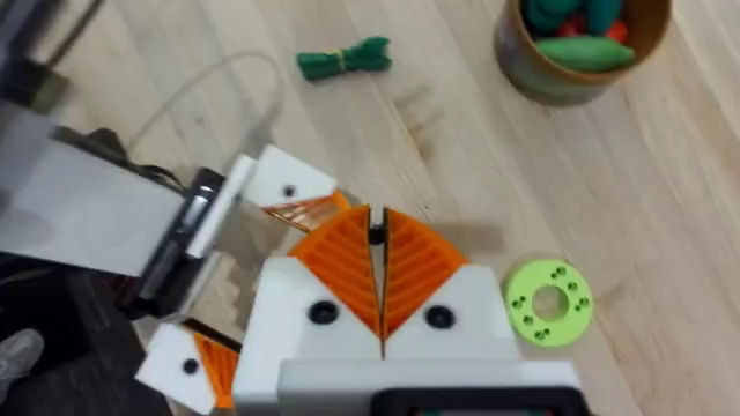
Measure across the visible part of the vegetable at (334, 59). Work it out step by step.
Physical span ≈ 9.4 cm
Edge pixels: (298, 65), (386, 52)
Span in the image = sqrt((386 - 298)^2 + (65 - 52)^2) = 89 px
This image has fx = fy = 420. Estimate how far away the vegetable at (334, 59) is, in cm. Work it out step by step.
Depth = focal length * physical span / span in the image = 420 * 9.4 / 89 = 44.4 cm
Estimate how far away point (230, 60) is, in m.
0.467
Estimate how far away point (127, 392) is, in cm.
132.3
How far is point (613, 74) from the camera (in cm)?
36.7
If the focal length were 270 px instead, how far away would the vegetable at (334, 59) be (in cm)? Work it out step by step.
Depth = focal length * physical span / span in the image = 270 * 9.4 / 89 = 28.5 cm
